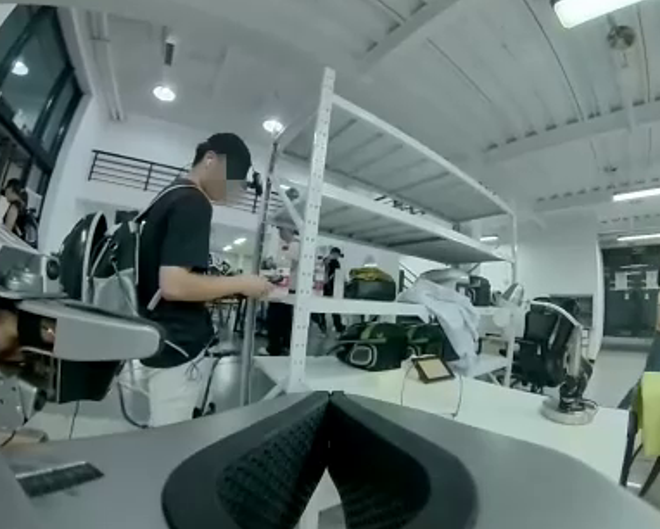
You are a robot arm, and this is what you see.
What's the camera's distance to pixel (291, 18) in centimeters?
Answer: 142 centimetres.
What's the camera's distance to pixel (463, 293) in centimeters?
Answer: 173 centimetres.
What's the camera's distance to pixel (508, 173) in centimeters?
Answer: 315 centimetres.
